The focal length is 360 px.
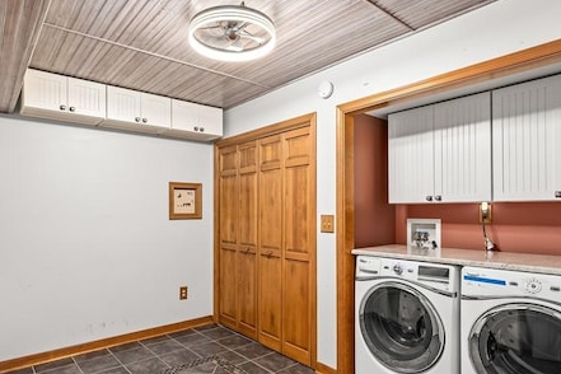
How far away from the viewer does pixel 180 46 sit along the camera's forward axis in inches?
99.0

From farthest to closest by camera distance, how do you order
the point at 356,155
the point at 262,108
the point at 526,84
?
1. the point at 262,108
2. the point at 356,155
3. the point at 526,84

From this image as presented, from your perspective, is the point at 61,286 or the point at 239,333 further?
the point at 239,333

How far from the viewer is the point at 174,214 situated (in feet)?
12.8

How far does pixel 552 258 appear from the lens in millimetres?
2291

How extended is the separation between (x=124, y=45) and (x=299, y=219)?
6.14 feet

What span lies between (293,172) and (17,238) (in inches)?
96.6

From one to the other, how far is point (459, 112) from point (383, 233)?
1.12 meters

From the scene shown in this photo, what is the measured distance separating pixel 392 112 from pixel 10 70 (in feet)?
8.95

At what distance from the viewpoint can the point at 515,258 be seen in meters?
2.28

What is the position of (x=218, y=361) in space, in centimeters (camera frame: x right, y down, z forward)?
(-55, 154, 303)

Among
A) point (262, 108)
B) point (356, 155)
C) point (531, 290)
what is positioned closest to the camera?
point (531, 290)

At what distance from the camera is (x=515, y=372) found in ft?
6.53

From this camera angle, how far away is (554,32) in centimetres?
194

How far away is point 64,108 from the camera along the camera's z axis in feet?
9.63

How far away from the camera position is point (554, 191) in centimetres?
235

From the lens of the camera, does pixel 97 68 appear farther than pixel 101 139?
No

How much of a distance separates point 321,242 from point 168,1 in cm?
196

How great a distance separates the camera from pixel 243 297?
374 cm

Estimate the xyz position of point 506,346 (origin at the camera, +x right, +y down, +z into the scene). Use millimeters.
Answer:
(1259, 898, 2046)

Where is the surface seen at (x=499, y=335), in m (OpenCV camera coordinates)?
(1.23, 0.84, 2.07)

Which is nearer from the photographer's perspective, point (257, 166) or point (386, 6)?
point (386, 6)

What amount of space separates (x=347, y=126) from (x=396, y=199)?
74cm
